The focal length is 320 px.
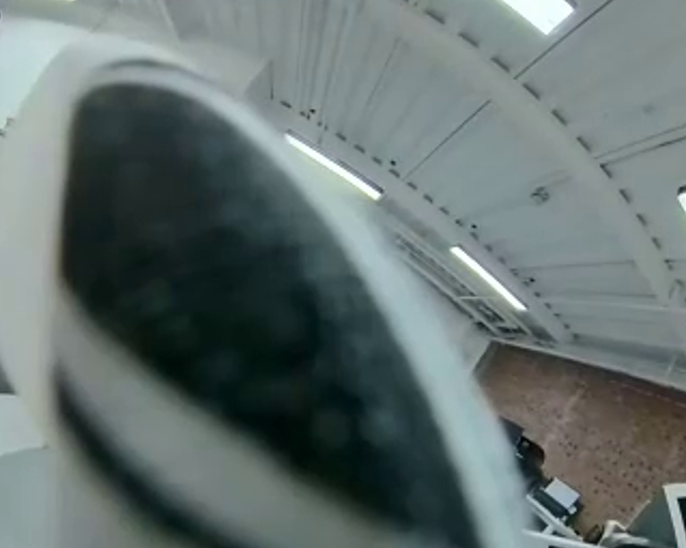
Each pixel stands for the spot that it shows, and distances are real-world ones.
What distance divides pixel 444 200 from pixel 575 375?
285.0 centimetres

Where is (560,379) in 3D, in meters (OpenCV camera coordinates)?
(3.057, 1.258, 4.038)

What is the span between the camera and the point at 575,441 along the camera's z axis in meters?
3.15

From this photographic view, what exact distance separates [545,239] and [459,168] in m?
1.09

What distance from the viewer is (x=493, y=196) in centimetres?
318.3

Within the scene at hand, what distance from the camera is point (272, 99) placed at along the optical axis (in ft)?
12.05

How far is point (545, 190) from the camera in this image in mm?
2643

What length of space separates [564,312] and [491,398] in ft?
5.86

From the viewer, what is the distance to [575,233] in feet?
9.17

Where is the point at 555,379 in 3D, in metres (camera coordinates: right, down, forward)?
(3.039, 1.282, 4.111)

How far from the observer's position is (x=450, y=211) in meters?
3.92

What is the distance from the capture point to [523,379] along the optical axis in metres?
4.62

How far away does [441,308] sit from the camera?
549.1cm

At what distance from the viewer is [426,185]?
372.8cm

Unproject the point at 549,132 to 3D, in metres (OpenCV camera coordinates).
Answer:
(1.315, -0.964, 2.015)

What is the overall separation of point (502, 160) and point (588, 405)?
301.9 cm
